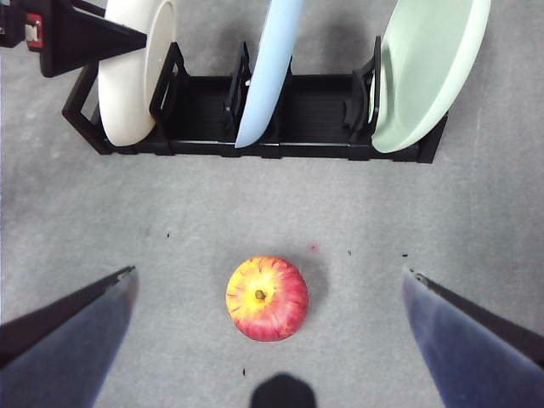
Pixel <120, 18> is 18 cm above the tabletop.
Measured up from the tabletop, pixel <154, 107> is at 7 cm.
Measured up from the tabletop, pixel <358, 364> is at 0 cm.
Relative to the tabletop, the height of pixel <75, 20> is 20 cm.
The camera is 37 cm above the tabletop.
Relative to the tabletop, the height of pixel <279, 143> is 2 cm.
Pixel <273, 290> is 6 cm above the tabletop.
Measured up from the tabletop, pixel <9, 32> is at 22 cm.
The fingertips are 24 cm off the tabletop.
